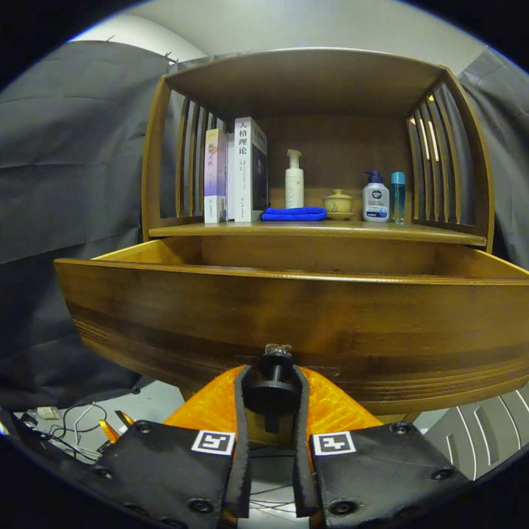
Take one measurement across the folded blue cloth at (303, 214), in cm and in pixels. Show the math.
Real span ≈ 13.5 cm
Edges: (261, 214), (327, 214)
Apparent span = 327 − 261 = 66 px
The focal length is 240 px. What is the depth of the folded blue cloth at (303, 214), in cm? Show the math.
Distance from the camera = focal length × real span ÷ apparent span = 240 × 13.5 ÷ 66 = 49.1 cm
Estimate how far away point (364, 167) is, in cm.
55.2
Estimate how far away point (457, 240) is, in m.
0.26
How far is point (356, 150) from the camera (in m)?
0.54
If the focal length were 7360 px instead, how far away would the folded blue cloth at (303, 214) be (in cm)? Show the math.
Distance from the camera = focal length × real span ÷ apparent span = 7360 × 13.5 ÷ 66 = 1505.5 cm
